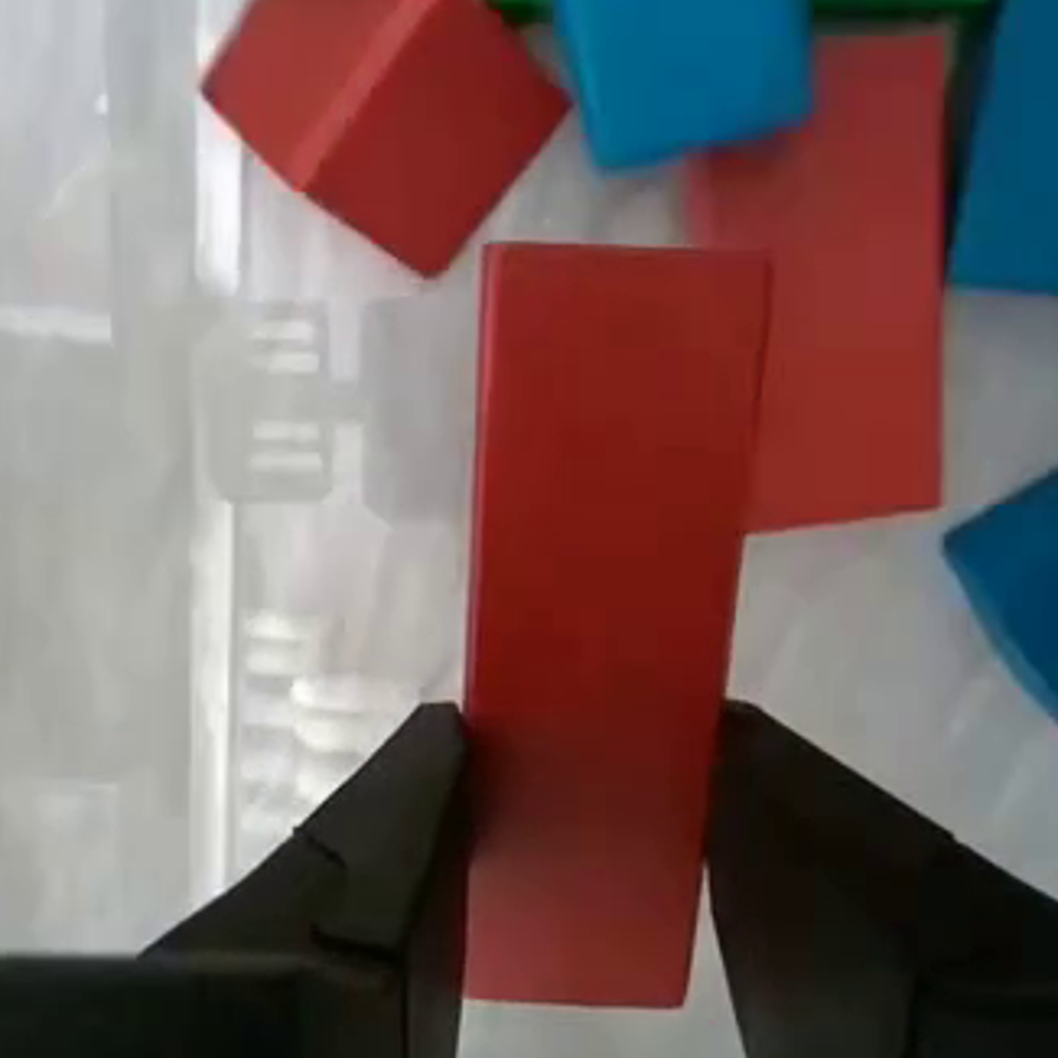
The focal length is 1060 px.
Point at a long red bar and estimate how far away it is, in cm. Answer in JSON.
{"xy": [610, 603], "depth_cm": 9.4}
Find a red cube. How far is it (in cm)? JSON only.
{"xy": [382, 105], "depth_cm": 12.7}
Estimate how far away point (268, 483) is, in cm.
16.0
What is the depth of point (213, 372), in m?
0.155
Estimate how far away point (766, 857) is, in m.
0.081
